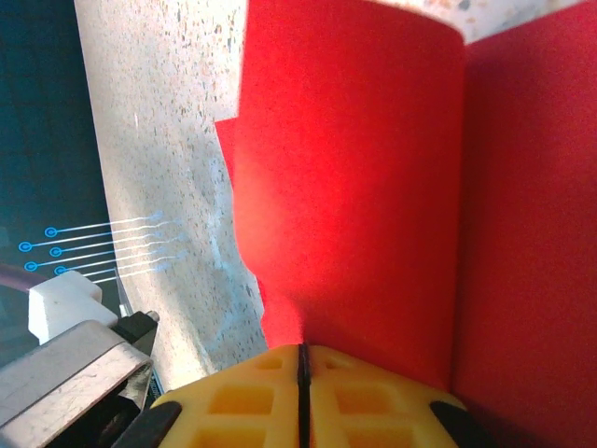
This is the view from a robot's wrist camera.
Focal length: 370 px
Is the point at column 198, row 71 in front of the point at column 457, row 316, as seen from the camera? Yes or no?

no

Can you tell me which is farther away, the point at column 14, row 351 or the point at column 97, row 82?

the point at column 14, row 351

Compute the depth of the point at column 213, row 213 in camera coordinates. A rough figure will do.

approximately 160 mm

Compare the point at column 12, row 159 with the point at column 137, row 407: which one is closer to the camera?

the point at column 137, row 407

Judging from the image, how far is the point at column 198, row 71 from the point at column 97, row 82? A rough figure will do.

approximately 360 mm

